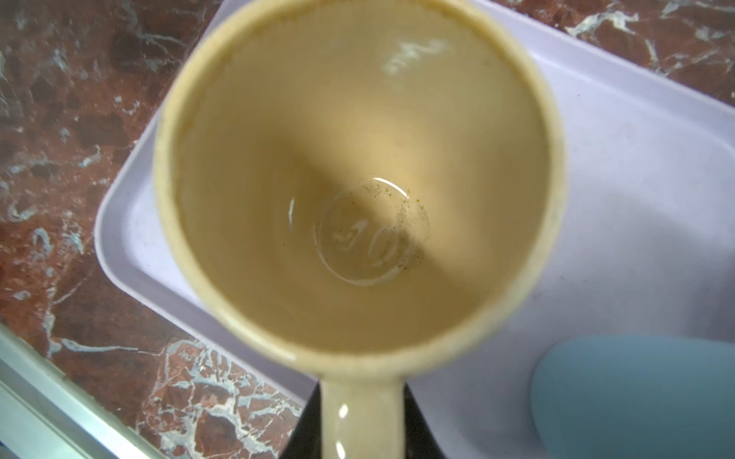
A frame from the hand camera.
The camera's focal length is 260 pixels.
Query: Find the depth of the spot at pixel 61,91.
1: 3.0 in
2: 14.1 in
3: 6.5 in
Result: 3
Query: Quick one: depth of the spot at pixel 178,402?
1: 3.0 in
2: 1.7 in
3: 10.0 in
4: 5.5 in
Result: 4
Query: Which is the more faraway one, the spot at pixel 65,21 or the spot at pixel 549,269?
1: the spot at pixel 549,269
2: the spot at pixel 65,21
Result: 2
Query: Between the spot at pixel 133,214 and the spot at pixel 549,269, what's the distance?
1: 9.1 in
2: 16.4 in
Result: 1
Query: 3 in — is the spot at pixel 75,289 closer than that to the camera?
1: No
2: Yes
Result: 1
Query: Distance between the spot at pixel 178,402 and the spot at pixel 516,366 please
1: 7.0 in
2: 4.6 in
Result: 1
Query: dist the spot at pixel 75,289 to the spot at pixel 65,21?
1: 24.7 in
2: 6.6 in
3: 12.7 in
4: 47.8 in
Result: 2
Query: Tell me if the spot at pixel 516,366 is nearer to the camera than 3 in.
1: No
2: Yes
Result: 1
